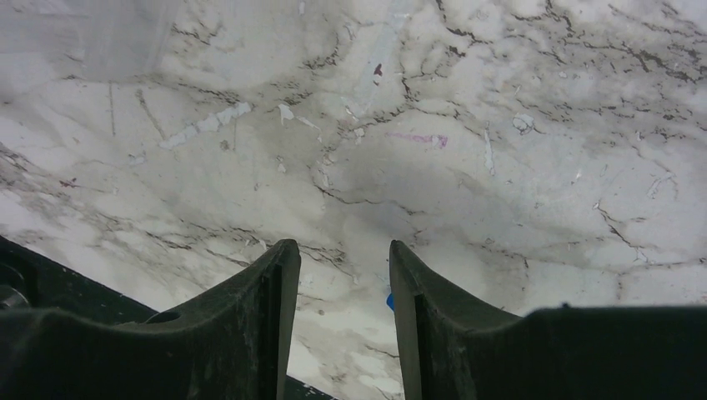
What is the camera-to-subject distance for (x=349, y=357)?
228mm

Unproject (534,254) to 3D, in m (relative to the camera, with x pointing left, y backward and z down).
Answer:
(-0.084, -0.168, 0.024)

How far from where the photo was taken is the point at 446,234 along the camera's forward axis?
0.571 ft

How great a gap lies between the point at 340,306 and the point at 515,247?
0.332 ft

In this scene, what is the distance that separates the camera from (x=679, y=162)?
13.7 centimetres

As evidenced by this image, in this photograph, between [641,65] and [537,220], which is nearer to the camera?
[641,65]

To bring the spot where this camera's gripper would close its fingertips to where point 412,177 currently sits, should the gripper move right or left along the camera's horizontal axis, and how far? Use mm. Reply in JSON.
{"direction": "right", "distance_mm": 31}

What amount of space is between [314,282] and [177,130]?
0.357ft

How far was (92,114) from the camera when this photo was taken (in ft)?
0.625

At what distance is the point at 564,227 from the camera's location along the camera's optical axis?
6.26 inches

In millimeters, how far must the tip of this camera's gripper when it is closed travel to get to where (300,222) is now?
48

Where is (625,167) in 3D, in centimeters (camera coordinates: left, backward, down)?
(-10.7, -14.2, -1.4)

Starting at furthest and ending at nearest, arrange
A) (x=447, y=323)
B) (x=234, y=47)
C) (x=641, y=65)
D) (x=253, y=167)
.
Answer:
(x=253, y=167) → (x=234, y=47) → (x=641, y=65) → (x=447, y=323)

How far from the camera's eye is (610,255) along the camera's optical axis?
0.523 ft

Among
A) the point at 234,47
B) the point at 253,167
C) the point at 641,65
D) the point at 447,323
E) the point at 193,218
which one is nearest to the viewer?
the point at 447,323

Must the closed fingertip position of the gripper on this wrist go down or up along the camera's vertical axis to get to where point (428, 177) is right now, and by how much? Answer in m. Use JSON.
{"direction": "up", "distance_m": 0.030}

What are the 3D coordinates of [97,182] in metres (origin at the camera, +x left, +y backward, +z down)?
(0.152, -0.211, -0.011)

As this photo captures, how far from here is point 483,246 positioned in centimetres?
17.2

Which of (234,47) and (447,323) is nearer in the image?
(447,323)

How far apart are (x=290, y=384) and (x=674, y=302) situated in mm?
228

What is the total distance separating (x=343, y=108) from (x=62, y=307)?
0.280 metres

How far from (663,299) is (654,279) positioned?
0.012 metres

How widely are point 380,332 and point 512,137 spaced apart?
131mm

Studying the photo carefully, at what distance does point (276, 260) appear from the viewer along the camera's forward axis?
0.382ft

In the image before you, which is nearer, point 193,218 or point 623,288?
point 623,288

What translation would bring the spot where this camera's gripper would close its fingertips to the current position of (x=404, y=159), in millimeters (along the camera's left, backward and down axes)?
(-27, -13, -38)

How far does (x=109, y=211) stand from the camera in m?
0.220
